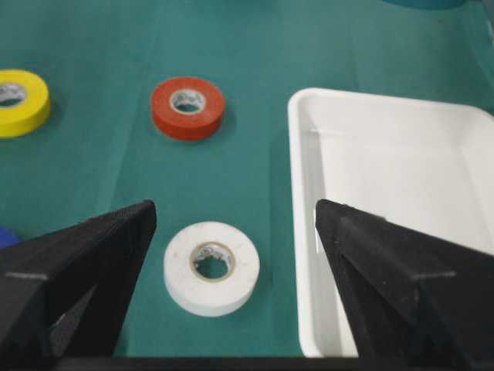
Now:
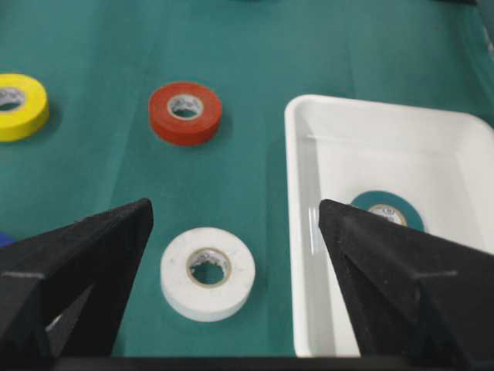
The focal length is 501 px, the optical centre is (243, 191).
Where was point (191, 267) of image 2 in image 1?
[195, 262]
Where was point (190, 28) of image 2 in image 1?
[192, 24]
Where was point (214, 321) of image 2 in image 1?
[218, 315]
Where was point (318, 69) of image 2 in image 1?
[321, 63]
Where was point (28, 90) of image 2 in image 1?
[29, 85]
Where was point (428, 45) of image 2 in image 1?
[432, 39]
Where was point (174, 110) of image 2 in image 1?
[177, 105]
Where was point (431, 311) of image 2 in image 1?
on the gripper
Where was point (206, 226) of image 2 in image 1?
[210, 221]
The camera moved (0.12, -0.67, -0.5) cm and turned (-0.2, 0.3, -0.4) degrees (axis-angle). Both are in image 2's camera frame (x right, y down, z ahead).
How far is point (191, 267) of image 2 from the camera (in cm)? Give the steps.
Match in image 1: (195, 262)
Lens distortion: small
With the camera's turn undone = (195, 262) rotated by (0.2, -0.3, 0.4) degrees = (192, 260)
Parallax in y = 260 - 267 = -7 px, too small to triangulate
Depth ≈ 42.2 cm
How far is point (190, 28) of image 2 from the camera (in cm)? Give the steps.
Match in image 1: (192, 24)
Lens distortion: small
With the camera's turn undone = (192, 24) rotated by (0.2, -0.3, 0.4) degrees = (190, 22)
Parallax in y = 22 - 28 = -6 px, too small to triangulate
Depth ≈ 61.3 cm
